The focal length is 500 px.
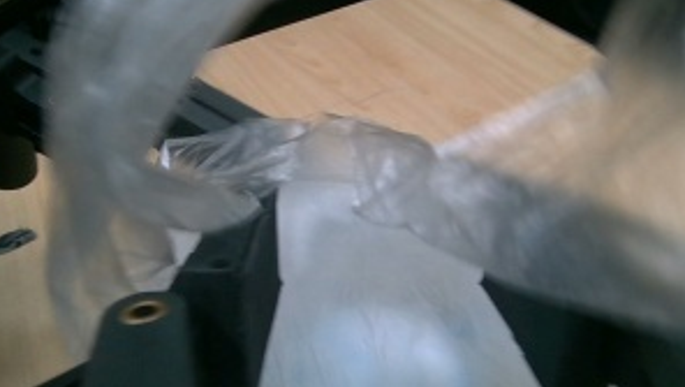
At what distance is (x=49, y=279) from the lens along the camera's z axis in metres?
0.328

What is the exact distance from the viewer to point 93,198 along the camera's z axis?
137 millimetres

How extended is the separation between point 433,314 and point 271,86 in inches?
10.57

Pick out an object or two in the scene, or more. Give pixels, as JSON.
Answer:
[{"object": "bag", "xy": [362, 177]}]

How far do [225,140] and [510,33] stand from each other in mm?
455

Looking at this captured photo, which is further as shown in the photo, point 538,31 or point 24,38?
point 538,31

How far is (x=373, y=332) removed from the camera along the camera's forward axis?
0.285m

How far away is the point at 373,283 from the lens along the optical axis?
30.4cm

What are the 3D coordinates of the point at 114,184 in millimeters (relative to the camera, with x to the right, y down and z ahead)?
(-58, -2, 128)

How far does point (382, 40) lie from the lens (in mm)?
516

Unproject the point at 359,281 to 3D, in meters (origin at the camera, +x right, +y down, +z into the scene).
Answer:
(0.011, 0.053, 0.305)

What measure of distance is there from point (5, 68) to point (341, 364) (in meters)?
0.209

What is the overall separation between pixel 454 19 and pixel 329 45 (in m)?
0.142

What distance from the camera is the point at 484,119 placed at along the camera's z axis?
1.398ft

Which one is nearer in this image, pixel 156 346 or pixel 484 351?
pixel 156 346

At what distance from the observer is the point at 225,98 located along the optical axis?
0.544 ft

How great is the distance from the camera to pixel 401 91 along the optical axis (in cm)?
45.6

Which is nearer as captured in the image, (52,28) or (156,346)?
(156,346)
